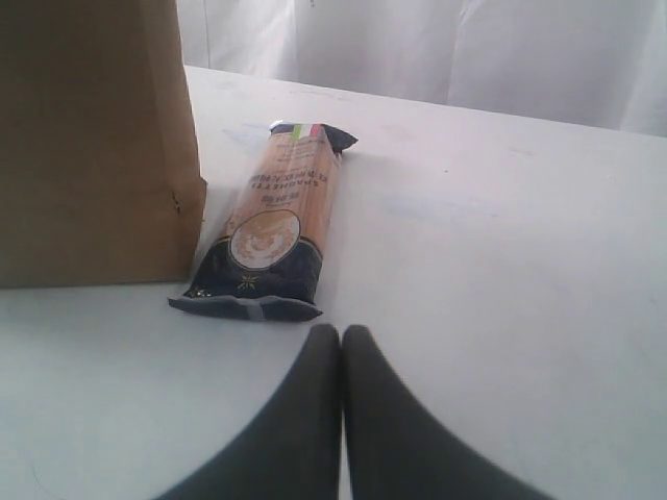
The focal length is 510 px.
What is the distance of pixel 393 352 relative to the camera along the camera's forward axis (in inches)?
13.02

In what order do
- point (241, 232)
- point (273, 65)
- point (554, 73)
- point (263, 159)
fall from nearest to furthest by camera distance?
point (241, 232) → point (263, 159) → point (554, 73) → point (273, 65)

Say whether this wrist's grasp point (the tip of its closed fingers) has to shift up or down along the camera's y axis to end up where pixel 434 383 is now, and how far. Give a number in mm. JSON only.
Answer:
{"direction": "down", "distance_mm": 61}

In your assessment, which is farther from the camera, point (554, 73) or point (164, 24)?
point (554, 73)

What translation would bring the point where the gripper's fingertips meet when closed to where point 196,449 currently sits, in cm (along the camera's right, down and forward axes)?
(-7.2, 8.2, 14.9)

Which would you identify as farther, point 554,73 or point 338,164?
point 554,73

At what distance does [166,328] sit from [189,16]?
2.155 feet

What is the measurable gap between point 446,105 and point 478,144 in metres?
0.185

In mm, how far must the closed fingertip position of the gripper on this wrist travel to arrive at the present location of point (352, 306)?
246

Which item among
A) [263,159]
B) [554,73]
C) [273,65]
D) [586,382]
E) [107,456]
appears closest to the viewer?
[107,456]

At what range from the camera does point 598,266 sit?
1.369ft

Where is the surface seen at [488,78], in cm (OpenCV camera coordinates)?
(21.9, -21.0, 72.9)

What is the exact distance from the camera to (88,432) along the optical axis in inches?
10.81

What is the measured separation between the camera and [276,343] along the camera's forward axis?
0.332 metres

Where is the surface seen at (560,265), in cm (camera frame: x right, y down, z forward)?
(18.3, 3.0, 41.6)

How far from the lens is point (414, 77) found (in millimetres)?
756

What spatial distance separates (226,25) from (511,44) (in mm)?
434

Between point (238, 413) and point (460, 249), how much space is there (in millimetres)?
227

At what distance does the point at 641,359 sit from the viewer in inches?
13.26

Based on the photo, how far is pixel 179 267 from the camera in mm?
371

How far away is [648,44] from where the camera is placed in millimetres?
655

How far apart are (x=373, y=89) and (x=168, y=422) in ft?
2.006

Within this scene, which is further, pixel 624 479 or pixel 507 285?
pixel 507 285

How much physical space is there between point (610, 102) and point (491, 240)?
15.81 inches

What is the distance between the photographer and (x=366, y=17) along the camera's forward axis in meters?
0.731

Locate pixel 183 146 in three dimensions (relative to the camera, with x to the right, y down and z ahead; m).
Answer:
(-0.101, -0.055, 0.351)

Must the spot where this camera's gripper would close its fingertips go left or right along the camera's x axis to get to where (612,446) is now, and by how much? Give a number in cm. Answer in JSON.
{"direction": "right", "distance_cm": 15.1}
